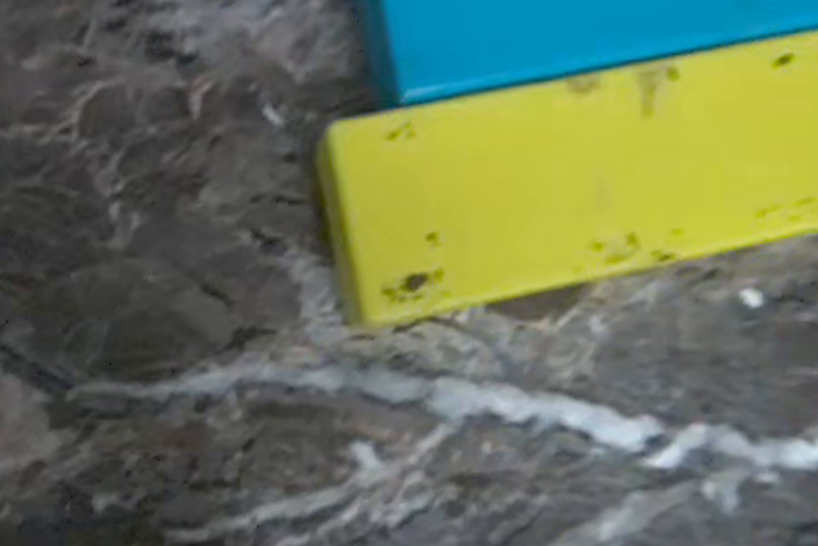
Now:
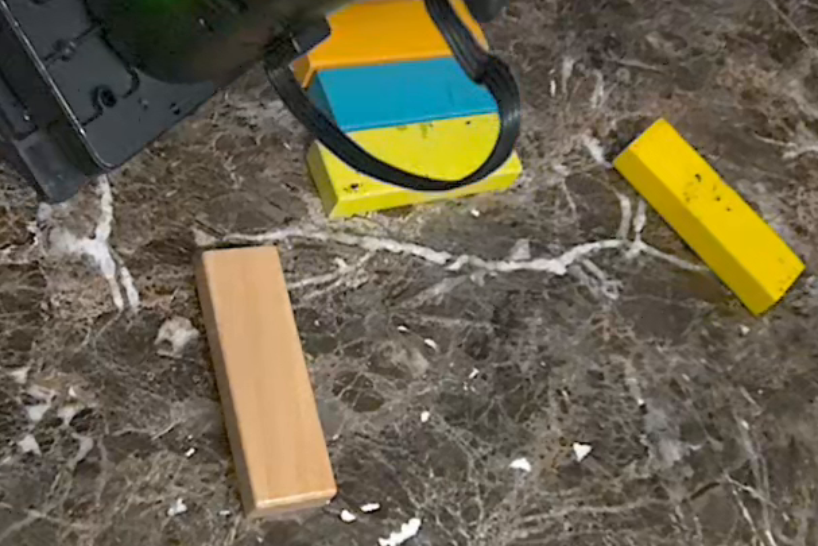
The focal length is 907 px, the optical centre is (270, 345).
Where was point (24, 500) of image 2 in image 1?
out of view
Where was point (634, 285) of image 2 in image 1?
out of view
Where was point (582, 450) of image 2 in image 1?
out of view
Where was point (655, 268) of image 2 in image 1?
out of view
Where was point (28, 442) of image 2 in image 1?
out of view
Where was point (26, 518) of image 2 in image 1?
out of view
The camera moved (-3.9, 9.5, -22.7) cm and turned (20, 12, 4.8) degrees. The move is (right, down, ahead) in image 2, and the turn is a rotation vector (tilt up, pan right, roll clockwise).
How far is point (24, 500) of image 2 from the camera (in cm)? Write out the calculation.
Same point in image 1: out of view, so can't triangulate
Depth by eye: about 28.8 cm
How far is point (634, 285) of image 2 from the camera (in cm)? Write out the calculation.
Same point in image 1: out of view, so can't triangulate
Depth by eye: about 39.5 cm
